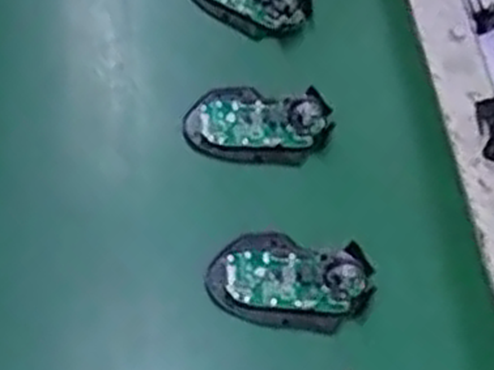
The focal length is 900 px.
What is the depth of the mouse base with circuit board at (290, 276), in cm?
64.2
